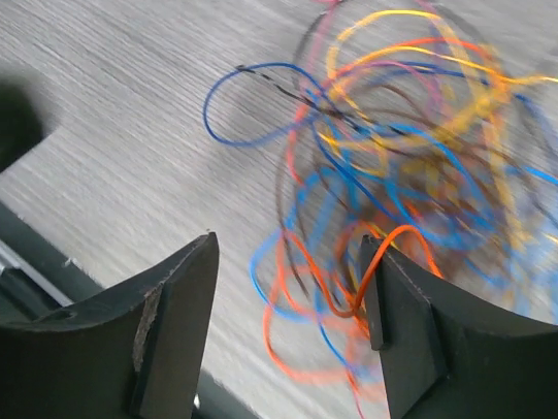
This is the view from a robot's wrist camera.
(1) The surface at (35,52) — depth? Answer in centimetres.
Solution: Around 30.7 centimetres.
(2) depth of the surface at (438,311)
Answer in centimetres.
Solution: Around 7.9 centimetres.
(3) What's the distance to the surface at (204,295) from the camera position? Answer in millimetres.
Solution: Around 131 millimetres.
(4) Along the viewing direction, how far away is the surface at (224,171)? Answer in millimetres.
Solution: Around 268 millimetres.
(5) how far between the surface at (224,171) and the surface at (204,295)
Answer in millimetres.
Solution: Around 147 millimetres.
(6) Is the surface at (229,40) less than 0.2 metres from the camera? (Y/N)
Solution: N.
